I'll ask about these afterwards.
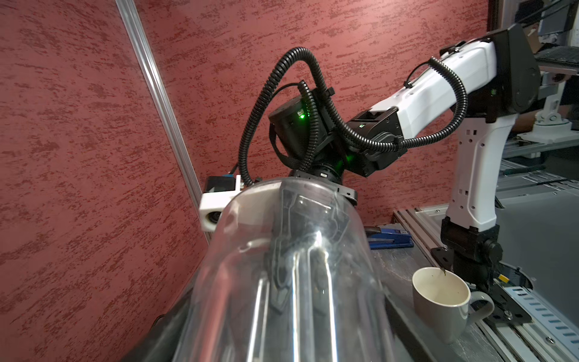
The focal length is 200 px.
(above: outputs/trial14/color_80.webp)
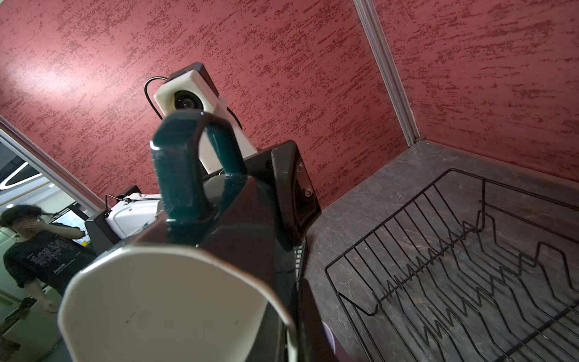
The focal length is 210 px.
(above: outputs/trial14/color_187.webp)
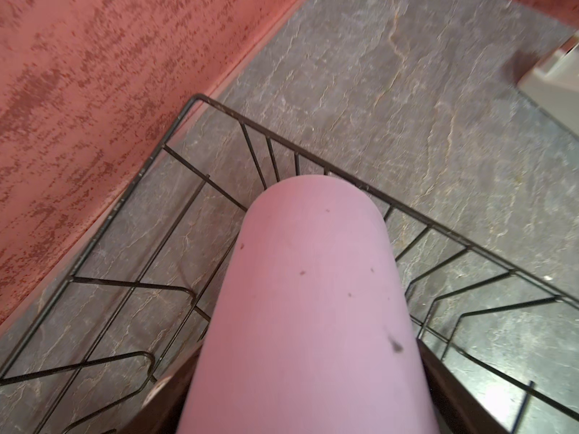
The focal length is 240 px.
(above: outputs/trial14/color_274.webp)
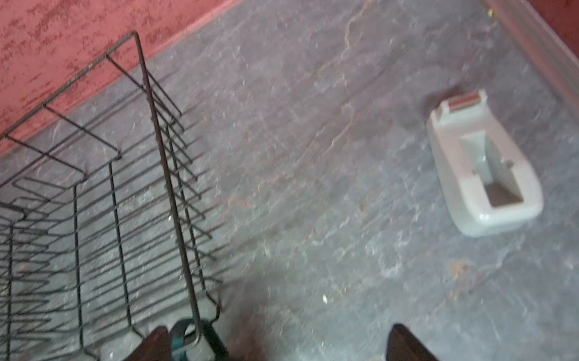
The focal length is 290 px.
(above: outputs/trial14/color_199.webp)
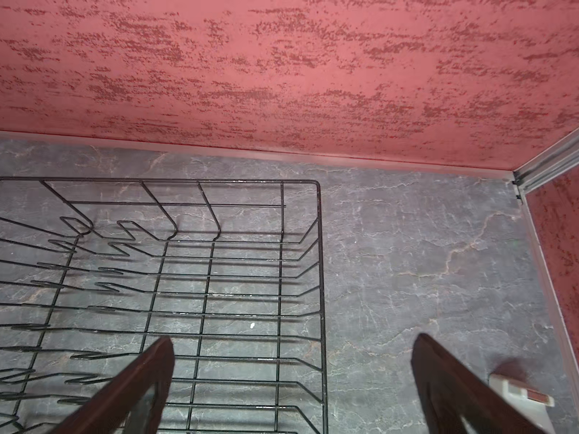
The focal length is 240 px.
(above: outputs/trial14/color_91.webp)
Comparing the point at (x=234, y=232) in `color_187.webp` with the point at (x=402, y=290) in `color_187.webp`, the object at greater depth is the point at (x=402, y=290) in `color_187.webp`.
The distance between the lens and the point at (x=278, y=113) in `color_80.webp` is 8.6 inches.
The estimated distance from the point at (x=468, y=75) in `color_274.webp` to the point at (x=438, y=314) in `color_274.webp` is 10.8 inches.
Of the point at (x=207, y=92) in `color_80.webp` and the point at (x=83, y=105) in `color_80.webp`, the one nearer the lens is the point at (x=83, y=105) in `color_80.webp`.
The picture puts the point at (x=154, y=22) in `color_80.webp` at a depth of 24.8 inches.
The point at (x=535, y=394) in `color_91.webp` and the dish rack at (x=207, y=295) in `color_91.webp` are 17.4 inches apart.
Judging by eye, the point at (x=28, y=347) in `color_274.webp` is 12.9 inches from the camera.
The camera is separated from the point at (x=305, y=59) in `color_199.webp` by 15.4 inches.
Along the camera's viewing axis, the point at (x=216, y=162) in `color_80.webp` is 30.0 inches out.
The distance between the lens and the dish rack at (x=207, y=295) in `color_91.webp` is 14.9 inches.
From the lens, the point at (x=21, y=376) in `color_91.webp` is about 13.6 inches away.
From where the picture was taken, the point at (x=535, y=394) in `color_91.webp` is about 11.8 inches away.
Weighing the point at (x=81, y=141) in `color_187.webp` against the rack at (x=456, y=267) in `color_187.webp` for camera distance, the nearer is the rack at (x=456, y=267) in `color_187.webp`.
